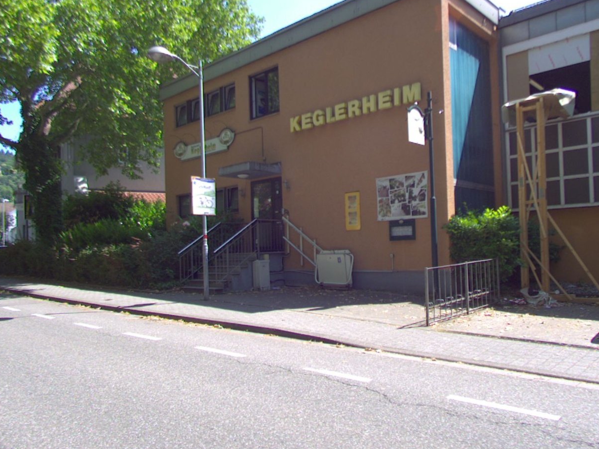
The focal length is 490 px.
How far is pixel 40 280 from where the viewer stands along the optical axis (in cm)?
1988

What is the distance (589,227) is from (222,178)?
1026 cm

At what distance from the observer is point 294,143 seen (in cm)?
1480

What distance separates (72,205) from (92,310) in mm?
14648

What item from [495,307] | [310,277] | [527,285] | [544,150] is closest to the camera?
[495,307]

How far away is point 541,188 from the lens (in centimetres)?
1097

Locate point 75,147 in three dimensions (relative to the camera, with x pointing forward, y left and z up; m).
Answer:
(28.73, 12.60, 4.19)

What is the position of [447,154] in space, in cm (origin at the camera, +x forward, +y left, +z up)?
(1128, -342, 158)

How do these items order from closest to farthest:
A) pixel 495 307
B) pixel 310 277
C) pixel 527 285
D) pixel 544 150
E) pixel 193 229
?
pixel 495 307 → pixel 544 150 → pixel 527 285 → pixel 310 277 → pixel 193 229

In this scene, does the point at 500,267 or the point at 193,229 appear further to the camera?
the point at 193,229

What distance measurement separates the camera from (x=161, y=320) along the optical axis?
33.9 feet

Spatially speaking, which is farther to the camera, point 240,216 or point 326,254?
point 240,216

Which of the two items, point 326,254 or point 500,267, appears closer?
point 500,267

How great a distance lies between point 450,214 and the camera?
11.2m

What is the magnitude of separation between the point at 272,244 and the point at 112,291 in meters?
5.20

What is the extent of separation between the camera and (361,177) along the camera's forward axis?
12970 millimetres

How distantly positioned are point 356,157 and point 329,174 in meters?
1.03

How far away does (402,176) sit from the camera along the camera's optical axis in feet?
39.7

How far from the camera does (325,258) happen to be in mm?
13455

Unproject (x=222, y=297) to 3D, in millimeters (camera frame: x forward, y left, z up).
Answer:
(13291, 2022, -1880)

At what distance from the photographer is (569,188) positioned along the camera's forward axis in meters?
12.4

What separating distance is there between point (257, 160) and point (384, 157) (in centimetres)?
490

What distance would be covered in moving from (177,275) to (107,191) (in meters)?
12.5
